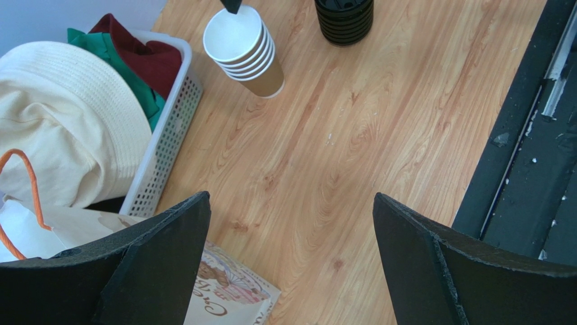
> From where this photo was taken, how far away is the cups at (x=244, y=51)?
1: 191 mm
2: 398 mm
3: 828 mm
4: 92 mm
2: 398 mm
> How much distance separates the camera from pixel (x=140, y=118)?
1: 238 mm
2: 442 mm
2: 442 mm
> Taking 300 mm as the threshold, is pixel (x=136, y=165) beyond it from the camera?
1: No
2: Yes
2: Yes
> please estimate depth for pixel (x=134, y=36)
1: 267 mm
2: 924 mm
3: 497 mm
3: 497 mm
> what depth is pixel (x=313, y=63) at
1: 518 mm
2: 119 mm
3: 317 mm
4: 194 mm
1: 518 mm
> please estimate depth for pixel (x=32, y=78)
1: 381 mm
2: 635 mm
3: 1056 mm
4: 1758 mm
1: 381 mm
> Depth-wise, pixel (x=269, y=293) or pixel (x=231, y=120): which comes first?
1: pixel (x=231, y=120)
2: pixel (x=269, y=293)
2: pixel (x=269, y=293)
